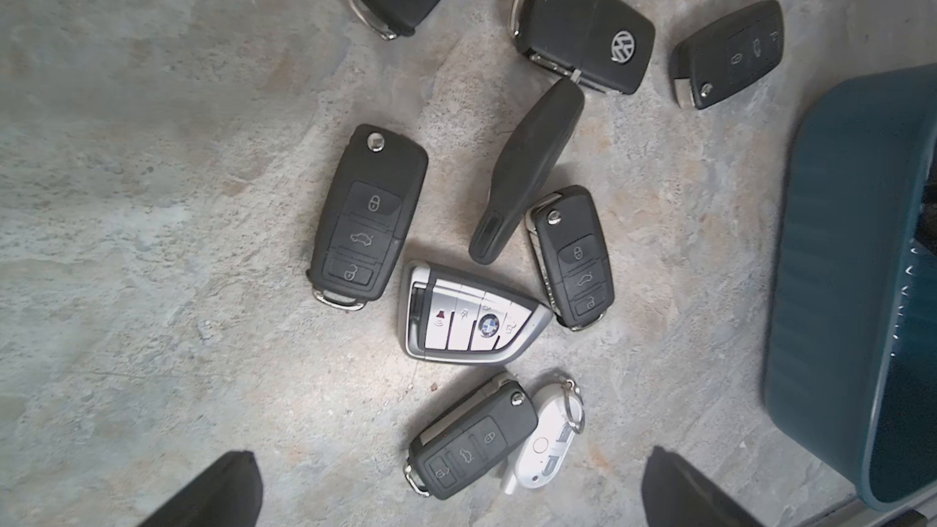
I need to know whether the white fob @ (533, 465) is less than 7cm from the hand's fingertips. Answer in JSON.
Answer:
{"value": false}
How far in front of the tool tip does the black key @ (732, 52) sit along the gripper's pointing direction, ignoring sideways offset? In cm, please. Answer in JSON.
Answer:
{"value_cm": 14.9}
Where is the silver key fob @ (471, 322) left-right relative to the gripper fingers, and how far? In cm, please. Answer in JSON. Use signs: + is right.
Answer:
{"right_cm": 0.7}
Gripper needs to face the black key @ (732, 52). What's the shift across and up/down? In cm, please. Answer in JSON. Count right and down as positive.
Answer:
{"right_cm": 13.2, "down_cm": -6.8}
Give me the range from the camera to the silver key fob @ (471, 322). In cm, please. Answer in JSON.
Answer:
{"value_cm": 18.5}
